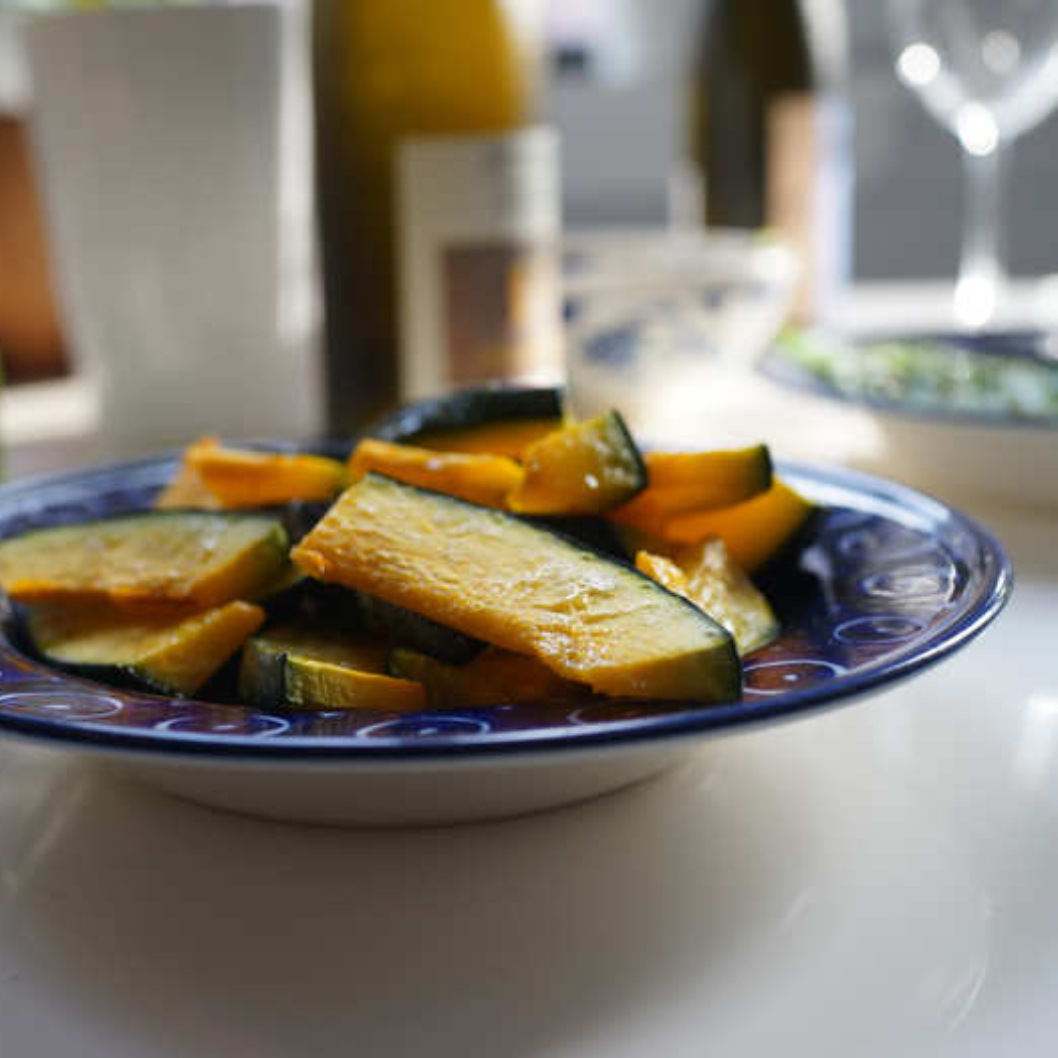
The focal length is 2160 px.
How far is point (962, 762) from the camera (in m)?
0.427
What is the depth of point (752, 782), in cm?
41.4
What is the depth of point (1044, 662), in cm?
48.4
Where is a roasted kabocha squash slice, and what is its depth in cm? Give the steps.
Location: (522, 591)
Edge pixels: (325, 518), (736, 676)
Span in the image = sqrt((736 - 325)**2 + (676 - 518)**2) = 440 px
Real span ~ 7.6 cm
Distance from the camera = focal length * real span / span in the image = 2160 * 7.6 / 440 = 37.3 cm
